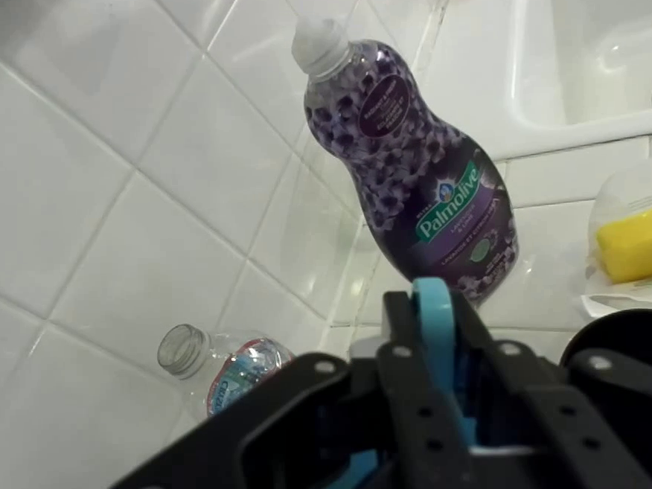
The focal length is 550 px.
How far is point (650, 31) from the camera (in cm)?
73.2
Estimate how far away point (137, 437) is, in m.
0.35
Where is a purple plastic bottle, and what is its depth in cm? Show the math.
Position in the image: (434, 196)
Edge pixels: (354, 182), (451, 125)
Size in the image = √((451 − 354)² + (182 − 125)²) = 113 px
Actual size ≈ 7.1 cm
Distance = focal length × actual size / size in the image = 550 × 7.1 / 113 = 34.6 cm
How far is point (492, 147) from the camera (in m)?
0.51
